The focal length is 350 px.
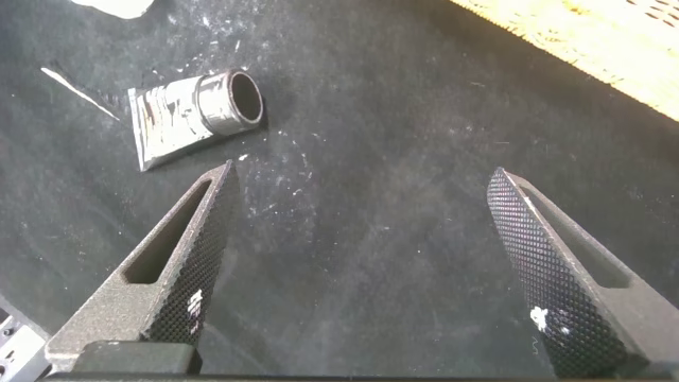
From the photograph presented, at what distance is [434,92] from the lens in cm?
26.4

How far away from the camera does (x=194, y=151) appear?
11.90 inches

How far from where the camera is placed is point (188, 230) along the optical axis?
0.311 feet

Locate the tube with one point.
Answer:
[191,111]

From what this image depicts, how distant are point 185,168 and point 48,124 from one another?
0.520 feet

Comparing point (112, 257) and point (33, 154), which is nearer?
point (112, 257)

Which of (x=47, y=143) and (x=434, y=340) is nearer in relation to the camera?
(x=434, y=340)

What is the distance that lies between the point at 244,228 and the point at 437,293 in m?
0.17

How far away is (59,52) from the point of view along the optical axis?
1.100 feet

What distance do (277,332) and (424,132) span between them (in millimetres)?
206

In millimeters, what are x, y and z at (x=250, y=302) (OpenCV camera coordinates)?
(-75, 94, 298)

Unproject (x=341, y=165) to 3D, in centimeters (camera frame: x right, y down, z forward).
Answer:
(0.3, -2.4, 28.1)

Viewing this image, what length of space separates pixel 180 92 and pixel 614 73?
312 mm

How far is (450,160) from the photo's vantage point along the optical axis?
10.34 inches

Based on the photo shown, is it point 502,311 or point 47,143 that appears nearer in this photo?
point 502,311

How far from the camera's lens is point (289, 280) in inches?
11.47

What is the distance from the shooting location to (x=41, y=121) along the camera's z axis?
1.112 feet

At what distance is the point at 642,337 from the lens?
0.225 feet
